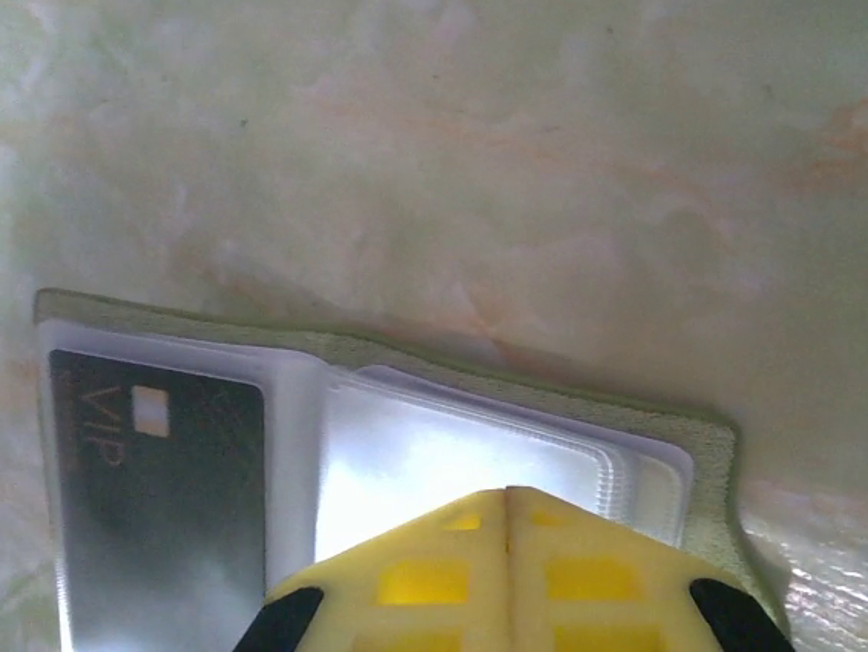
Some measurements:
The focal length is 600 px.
- Within 3 cm, is the end effector aimed at the thin dark grey-black credit card?
- No.
- Going 6 cm along the direction the fingers point: short of the thin dark grey-black credit card still?
- No.
